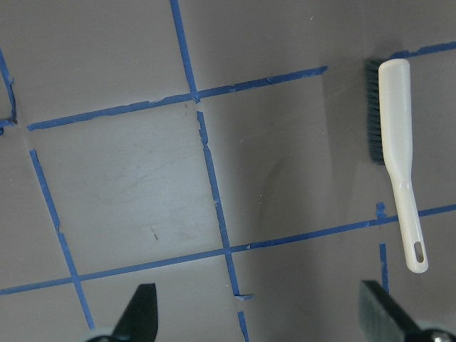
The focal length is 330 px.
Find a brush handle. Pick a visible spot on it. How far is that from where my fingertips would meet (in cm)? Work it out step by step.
Where the fingertips would meet: pixel (255, 290), depth ~ 16.0 cm
Brush handle: pixel (395, 97), depth ~ 41.6 cm
Forward = object depth - fingertip depth = 41.6 - 16.0 = 25.6 cm
Right of the fingertips ~ 19.5 cm
Down from the fingertips ~ -15.0 cm
Total distance = sqrt(forward**2 + right**2 + down**2) = sqrt(25.6**2 + 19.5**2 + (-15.0)**2) = 35.5 cm
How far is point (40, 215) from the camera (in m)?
0.492
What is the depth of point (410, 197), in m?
0.446
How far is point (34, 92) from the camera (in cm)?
44.8
